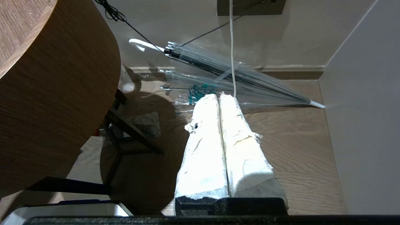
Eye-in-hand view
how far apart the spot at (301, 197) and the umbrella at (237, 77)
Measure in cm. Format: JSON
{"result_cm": 45.5}
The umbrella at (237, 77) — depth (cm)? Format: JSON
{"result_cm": 69.1}
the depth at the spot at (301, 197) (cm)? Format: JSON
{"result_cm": 66.7}
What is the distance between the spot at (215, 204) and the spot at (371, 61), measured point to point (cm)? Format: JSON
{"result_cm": 64.8}
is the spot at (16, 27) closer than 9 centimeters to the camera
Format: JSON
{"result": false}
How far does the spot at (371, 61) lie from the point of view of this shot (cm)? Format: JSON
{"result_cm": 51.6}
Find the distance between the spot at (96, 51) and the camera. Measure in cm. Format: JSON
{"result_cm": 29.3}
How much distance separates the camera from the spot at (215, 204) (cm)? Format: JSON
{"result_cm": 6.5}
